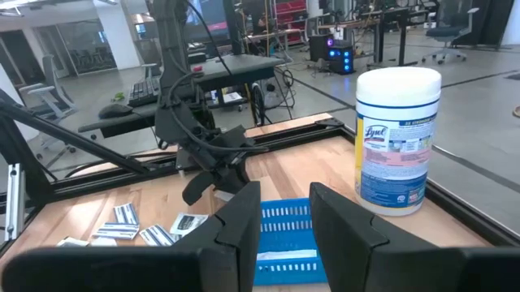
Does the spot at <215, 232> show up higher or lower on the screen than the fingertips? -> lower
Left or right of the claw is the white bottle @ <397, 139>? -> right
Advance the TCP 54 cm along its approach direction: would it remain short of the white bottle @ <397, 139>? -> no
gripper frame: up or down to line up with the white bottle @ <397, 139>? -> down
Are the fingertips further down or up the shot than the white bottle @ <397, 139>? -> down
